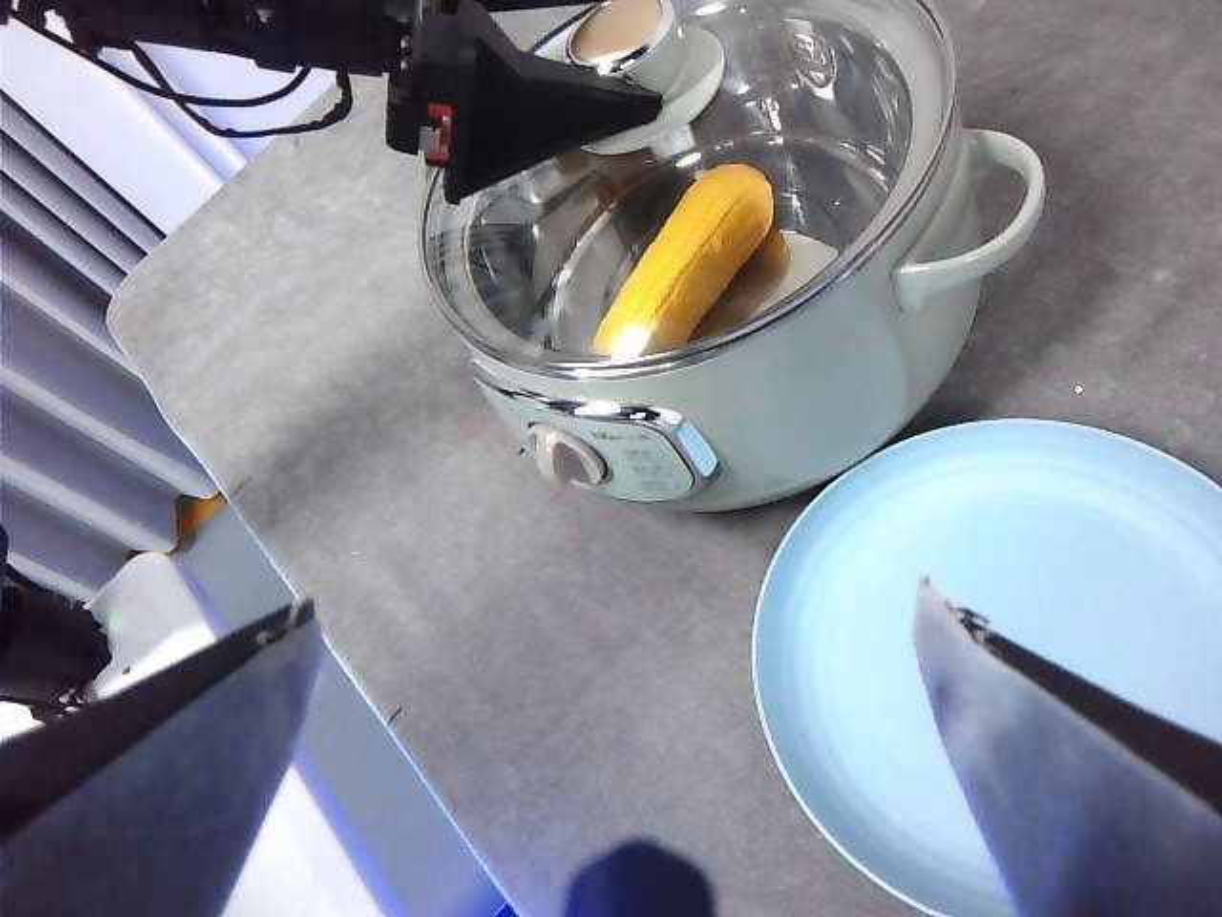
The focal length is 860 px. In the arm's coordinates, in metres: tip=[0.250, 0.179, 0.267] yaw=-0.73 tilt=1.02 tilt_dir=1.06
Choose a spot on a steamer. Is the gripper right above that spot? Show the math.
Steamer: at (766, 394)
Spot straight below the gripper: (833, 886)
Offset right in the picture ≈ 0.009 m, after correcting for the viewing angle (in raw pixels, the point is left of the landing spot)
Offset up in the picture ≈ 0.155 m
Picture right, in the arm's axes = (cos(yaw), sin(yaw)) = (cos(-0.73), sin(-0.73)) = (0.745, -0.667)
Picture up, in the arm's axes = (-sin(yaw), cos(yaw)) = (0.667, 0.745)
Move = offset right × picture right + offset up × picture up = 0.009 × (0.745, -0.667) + 0.155 × (0.667, 0.745) = (0.110, 0.109) m
Goal = tip + move = (0.250, 0.179) + (0.110, 0.109) = (0.360, 0.288) m
Distance to move = √(0.110² + 0.109²) = 0.155 m
Lined up (within 0.02 m)? 0.155 ≥ 0.02, so no
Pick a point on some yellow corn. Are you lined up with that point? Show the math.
Yellow corn: at (692, 258)
Spot straight below the gripper: (833, 886)
Offset right in the picture ≈ -0.021 m
Offset up in the picture ≈ 0.256 m
Picture right, in the arm's axes = (cos(yaw), sin(yaw)) = (cos(-0.73), sin(-0.73)) = (0.745, -0.667)
Picture up, in the arm's axes = (-sin(yaw), cos(yaw)) = (0.667, 0.745)
Move = offset right × picture right + offset up × picture up = -0.021 × (0.745, -0.667) + 0.256 × (0.667, 0.745) = (0.155, 0.205) m
Goal = tip + move = (0.250, 0.179) + (0.155, 0.205) = (0.405, 0.384) m
Distance to move = √(0.155² + 0.205²) = 0.257 m
Lined up (within 0.02 m)? 0.257 ≥ 0.02, so no
